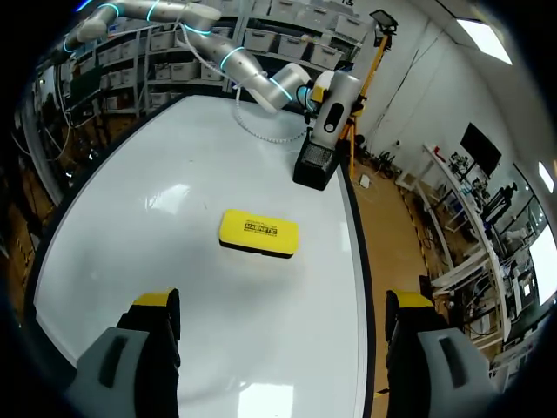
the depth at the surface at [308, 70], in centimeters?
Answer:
It's roughly 167.3 centimeters from the lens.
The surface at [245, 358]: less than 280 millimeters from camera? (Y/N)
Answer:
Y.
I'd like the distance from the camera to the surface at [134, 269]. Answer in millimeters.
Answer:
Depth: 182 millimeters.
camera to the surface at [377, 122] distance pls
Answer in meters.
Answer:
Depth: 2.094 meters.
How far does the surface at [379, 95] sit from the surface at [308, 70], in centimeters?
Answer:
98.8 centimeters or so.
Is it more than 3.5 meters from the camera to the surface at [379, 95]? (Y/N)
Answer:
N.
